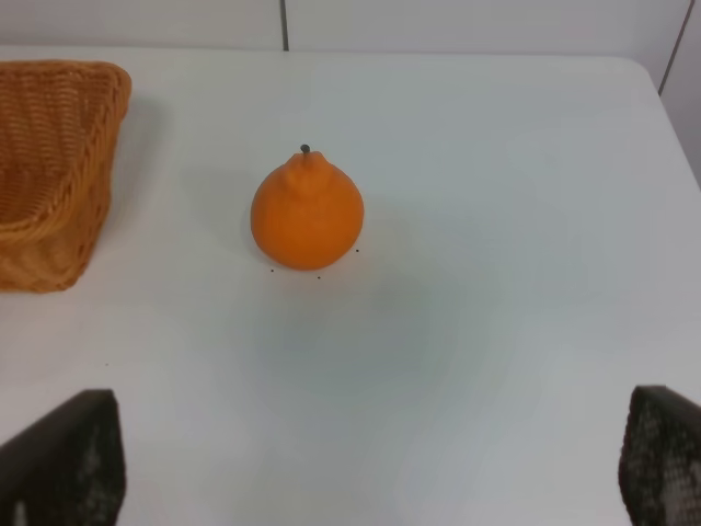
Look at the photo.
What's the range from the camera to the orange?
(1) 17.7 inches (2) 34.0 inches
1
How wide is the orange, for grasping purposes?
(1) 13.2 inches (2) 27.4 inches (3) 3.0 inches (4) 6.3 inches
3
